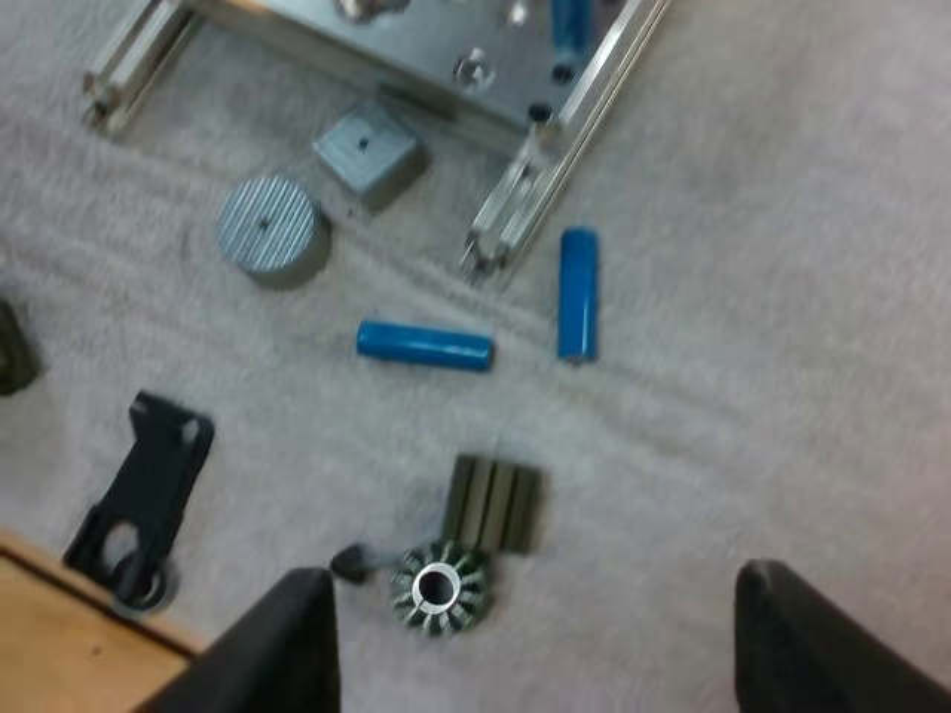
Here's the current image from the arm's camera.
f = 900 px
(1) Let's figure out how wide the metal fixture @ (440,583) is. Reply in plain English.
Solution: 4.0cm, roughly.
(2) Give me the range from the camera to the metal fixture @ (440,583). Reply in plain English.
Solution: Depth: 38.3cm.
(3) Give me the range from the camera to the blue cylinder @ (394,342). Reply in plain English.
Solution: Looks like 43.1cm.
